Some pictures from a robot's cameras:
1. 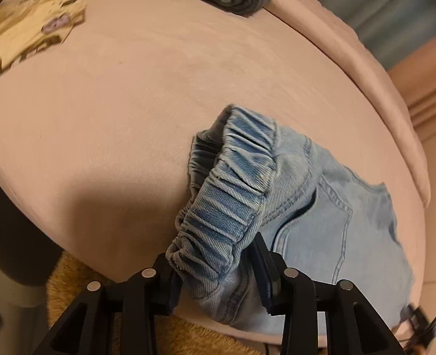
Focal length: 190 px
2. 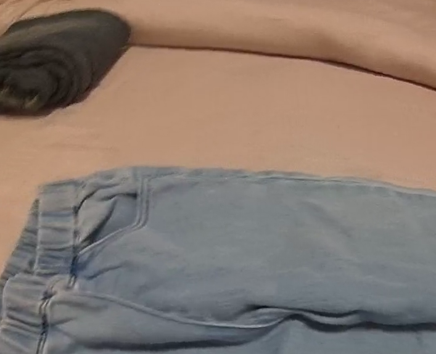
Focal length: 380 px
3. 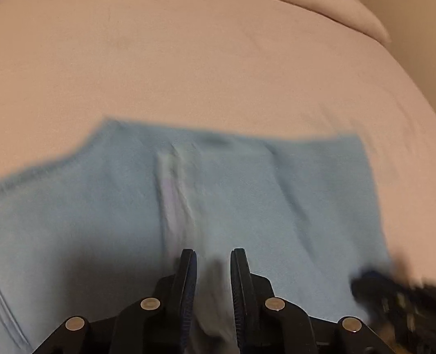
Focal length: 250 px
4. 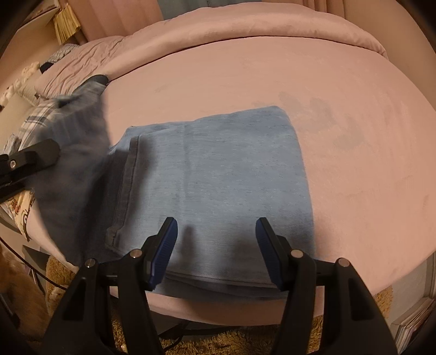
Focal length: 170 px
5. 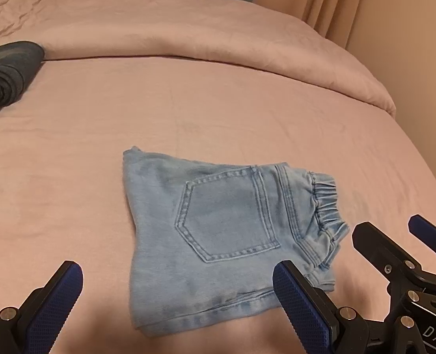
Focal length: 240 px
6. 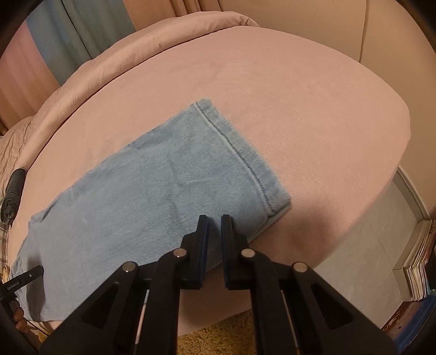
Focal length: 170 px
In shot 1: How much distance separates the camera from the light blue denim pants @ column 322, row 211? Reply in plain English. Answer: Its depth is about 17.2 cm.
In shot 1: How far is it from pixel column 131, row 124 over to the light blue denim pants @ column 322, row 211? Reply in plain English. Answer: Roughly 19.6 cm.
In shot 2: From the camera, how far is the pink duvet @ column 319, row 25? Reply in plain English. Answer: Depth: 56.6 cm.
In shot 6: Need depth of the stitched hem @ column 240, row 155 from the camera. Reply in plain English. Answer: It's about 14.1 cm away.
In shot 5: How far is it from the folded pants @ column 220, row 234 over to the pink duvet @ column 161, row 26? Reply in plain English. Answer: It's about 55.0 cm.
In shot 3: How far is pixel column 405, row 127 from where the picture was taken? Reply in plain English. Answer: I'd estimate 36.8 cm.
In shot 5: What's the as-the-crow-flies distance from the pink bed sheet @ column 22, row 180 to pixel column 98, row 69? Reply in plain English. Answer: ~34.3 cm
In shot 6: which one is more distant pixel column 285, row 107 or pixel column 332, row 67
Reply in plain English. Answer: Looks like pixel column 332, row 67.
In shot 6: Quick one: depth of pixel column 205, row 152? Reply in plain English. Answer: Roughly 15.1 cm.
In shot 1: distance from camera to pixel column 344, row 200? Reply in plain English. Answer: Roughly 19.4 cm from the viewpoint.
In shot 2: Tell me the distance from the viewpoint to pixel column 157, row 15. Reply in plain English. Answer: Maybe 60.0 cm.
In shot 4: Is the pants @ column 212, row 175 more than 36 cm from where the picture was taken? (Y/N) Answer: N.
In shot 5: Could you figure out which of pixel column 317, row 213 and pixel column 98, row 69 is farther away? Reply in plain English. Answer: Looks like pixel column 98, row 69.
